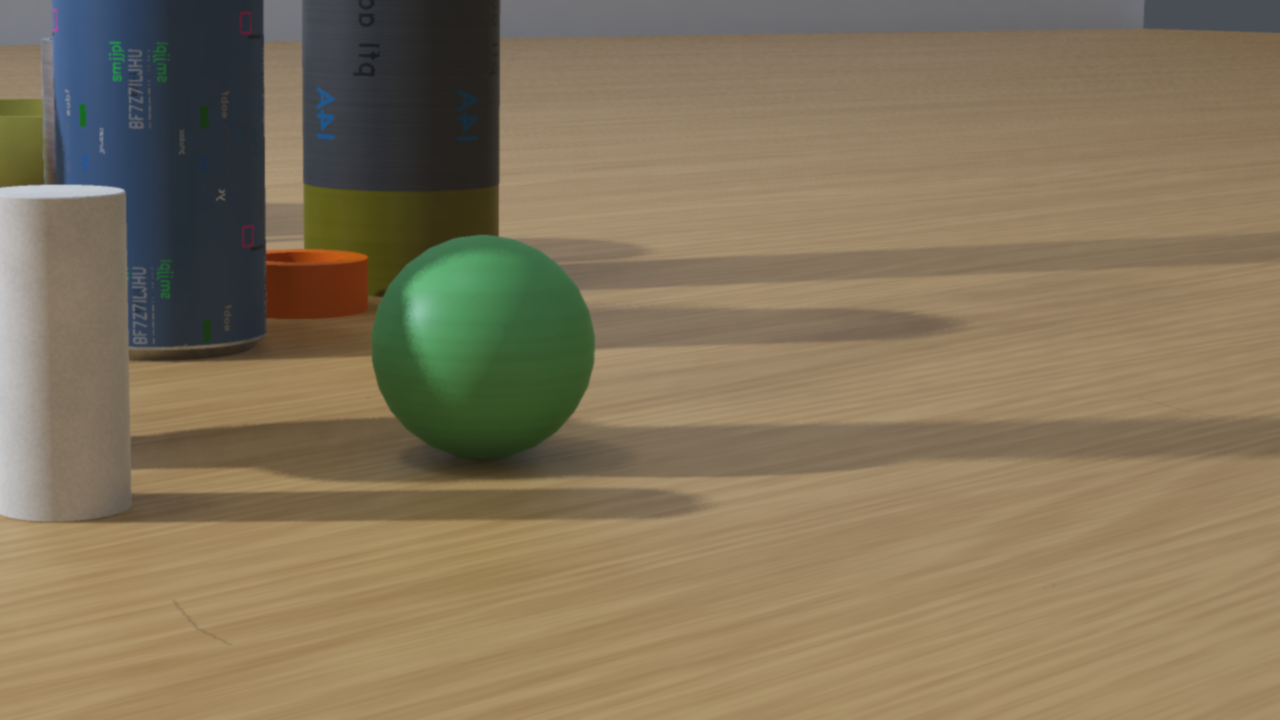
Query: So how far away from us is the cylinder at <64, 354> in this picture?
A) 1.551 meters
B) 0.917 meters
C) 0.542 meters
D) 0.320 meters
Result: C) 0.542 meters
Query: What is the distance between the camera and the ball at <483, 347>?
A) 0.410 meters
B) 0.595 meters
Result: B) 0.595 meters
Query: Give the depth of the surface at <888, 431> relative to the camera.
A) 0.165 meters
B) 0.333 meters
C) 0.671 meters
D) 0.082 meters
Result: C) 0.671 meters
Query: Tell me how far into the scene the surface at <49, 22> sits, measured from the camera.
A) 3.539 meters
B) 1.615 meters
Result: A) 3.539 meters
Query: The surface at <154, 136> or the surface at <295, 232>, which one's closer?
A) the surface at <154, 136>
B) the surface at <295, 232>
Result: A) the surface at <154, 136>
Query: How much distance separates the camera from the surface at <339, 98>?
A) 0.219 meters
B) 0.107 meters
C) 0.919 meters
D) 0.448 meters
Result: C) 0.919 meters
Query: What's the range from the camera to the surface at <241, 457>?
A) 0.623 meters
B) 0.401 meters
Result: A) 0.623 meters
